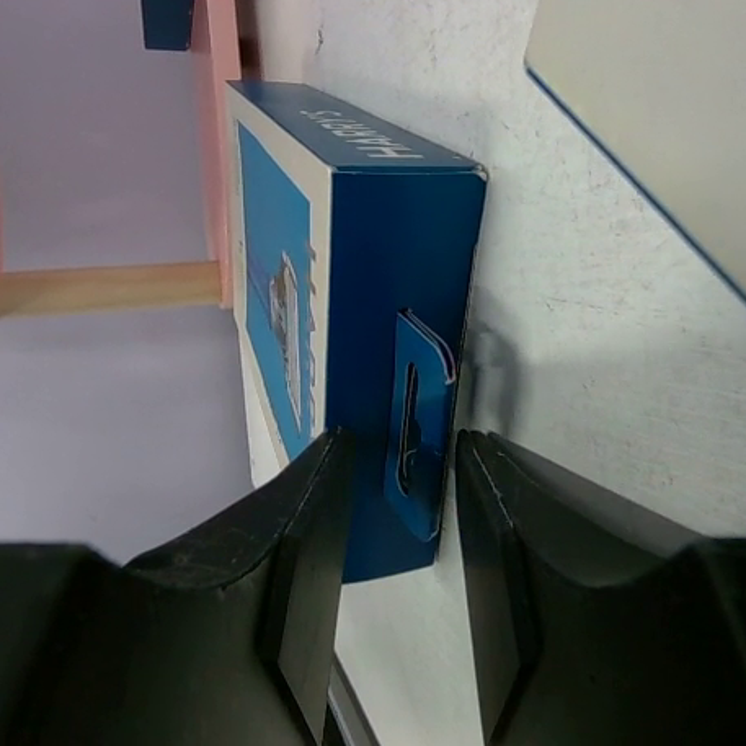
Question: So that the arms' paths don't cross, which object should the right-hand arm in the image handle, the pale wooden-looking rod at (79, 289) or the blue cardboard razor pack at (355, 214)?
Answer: the blue cardboard razor pack

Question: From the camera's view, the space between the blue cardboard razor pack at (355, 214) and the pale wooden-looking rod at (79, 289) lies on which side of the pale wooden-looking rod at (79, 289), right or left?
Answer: right

